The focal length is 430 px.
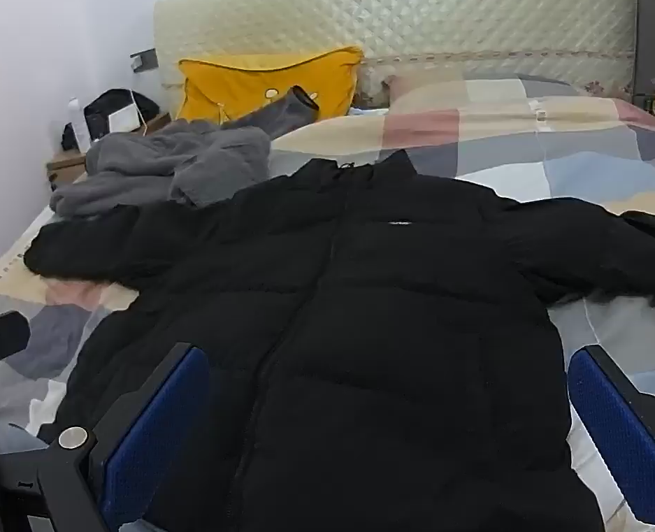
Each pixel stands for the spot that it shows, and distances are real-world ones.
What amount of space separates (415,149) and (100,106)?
57.55 inches

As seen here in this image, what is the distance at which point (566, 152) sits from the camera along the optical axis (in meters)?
0.795

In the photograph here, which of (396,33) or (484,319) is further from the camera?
(396,33)

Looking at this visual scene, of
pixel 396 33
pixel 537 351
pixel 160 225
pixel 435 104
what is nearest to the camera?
pixel 537 351

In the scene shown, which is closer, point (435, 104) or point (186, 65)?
point (435, 104)

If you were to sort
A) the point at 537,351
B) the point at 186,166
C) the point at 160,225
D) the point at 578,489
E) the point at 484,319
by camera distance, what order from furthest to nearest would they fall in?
the point at 186,166 → the point at 160,225 → the point at 484,319 → the point at 537,351 → the point at 578,489

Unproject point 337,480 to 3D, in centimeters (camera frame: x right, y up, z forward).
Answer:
(0.4, -16.3, 29.8)

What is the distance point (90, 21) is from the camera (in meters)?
1.503

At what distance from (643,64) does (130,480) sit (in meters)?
1.705

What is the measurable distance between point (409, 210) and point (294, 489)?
0.468 metres

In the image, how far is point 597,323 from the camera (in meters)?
0.440

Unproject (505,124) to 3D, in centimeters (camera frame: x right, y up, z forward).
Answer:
(43.1, 34.4, 94.7)

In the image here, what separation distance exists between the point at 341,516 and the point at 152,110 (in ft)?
5.807

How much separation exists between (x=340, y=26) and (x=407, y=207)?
93.7 centimetres

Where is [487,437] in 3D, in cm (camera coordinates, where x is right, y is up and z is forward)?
(13.8, -15.7, 34.5)

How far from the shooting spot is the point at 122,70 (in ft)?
5.329

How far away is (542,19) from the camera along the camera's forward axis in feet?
3.622

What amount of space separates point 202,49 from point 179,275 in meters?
1.135

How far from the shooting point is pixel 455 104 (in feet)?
3.473

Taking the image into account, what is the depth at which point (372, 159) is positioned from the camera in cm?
95.0

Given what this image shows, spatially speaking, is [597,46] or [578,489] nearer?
[578,489]

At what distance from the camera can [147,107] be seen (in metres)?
1.629

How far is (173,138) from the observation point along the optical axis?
1091mm
